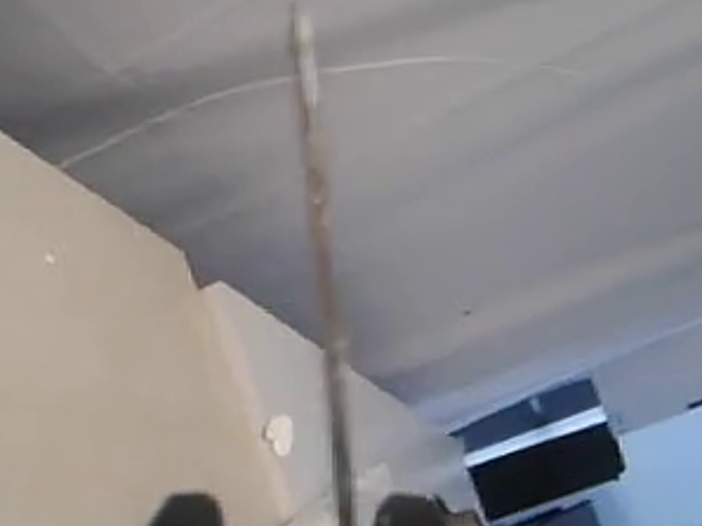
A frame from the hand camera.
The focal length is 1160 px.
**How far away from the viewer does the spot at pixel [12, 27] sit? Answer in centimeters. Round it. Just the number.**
74

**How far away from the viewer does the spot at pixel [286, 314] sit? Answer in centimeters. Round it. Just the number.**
137

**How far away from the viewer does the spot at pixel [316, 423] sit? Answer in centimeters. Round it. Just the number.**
109

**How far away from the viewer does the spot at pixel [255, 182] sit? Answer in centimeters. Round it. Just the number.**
105

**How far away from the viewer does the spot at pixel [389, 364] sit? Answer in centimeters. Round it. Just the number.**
173

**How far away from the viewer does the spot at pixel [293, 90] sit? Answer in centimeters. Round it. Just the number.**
94

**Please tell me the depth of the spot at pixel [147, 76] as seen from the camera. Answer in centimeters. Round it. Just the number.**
84

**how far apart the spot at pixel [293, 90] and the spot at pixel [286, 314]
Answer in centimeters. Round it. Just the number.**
48

